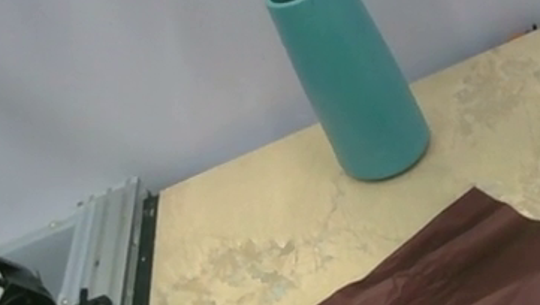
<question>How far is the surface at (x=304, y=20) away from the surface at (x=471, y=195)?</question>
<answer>About 8.7 inches.</answer>
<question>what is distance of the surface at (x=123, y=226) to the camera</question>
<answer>About 31.8 inches.</answer>
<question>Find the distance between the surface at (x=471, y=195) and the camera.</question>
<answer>About 23.5 inches.</answer>
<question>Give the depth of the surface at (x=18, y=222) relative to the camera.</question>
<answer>About 35.7 inches.</answer>
